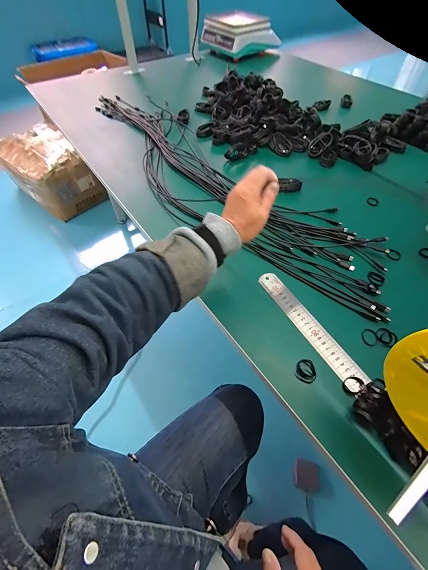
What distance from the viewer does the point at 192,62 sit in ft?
4.48

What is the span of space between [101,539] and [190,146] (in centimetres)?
88.8

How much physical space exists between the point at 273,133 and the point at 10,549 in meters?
0.93

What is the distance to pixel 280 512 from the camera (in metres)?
0.88

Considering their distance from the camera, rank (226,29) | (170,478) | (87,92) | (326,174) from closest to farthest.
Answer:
(170,478) < (326,174) < (87,92) < (226,29)

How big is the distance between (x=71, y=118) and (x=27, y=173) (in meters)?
1.06

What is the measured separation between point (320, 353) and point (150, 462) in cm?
34.5

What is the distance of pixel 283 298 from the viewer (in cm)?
47.8

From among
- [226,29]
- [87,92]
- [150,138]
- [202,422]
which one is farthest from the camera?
[226,29]

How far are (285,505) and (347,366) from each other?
790 millimetres

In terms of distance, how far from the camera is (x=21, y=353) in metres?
0.20

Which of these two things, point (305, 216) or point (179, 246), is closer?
point (179, 246)

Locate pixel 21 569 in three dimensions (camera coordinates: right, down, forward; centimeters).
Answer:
(-8.6, 12.7, 11.9)

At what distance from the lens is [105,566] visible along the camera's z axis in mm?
140

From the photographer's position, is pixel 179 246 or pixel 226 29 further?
pixel 226 29

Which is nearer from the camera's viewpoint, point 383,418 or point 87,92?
point 383,418

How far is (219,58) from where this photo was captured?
142.3 centimetres

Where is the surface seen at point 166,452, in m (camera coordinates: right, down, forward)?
(-0.083, 0.293, 0.464)

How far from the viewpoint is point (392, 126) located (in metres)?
0.83

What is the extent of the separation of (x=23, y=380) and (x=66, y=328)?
0.05 m

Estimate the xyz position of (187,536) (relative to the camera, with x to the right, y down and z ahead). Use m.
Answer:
(-0.020, 0.184, 0.194)

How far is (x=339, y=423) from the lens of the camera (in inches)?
14.31

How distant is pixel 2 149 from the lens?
1964 mm
